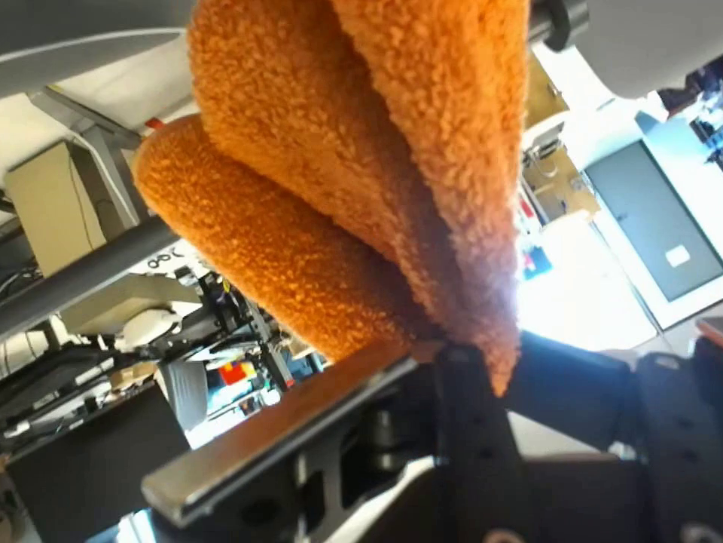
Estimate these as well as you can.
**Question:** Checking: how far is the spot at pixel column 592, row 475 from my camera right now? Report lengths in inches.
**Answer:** 3.4 in

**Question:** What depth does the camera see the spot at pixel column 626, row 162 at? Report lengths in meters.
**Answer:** 5.196 m

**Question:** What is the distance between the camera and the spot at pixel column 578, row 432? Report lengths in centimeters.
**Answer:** 12.8 cm

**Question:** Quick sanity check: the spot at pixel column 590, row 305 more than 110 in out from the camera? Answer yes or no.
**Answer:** Yes

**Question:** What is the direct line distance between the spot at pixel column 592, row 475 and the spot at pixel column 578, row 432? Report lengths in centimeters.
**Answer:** 4.4 cm

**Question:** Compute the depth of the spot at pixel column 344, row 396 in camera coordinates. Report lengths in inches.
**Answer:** 4.2 in

